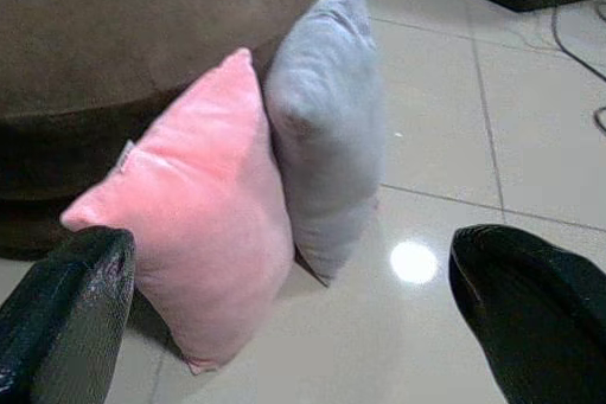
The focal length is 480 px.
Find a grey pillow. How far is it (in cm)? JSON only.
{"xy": [324, 107], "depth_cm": 51.8}
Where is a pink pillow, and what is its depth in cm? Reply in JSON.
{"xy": [198, 193], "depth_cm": 48.7}
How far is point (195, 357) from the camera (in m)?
0.661
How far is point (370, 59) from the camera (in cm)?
58.8
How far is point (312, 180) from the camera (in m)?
0.610
